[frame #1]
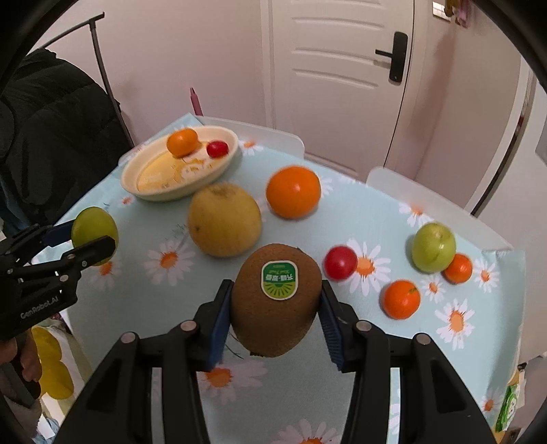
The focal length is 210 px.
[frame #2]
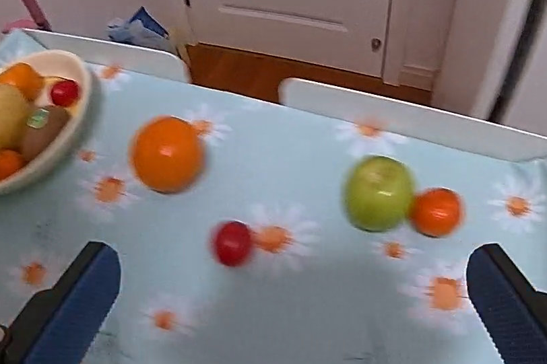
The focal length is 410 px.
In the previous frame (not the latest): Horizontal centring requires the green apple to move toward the left.
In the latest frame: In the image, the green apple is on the right.
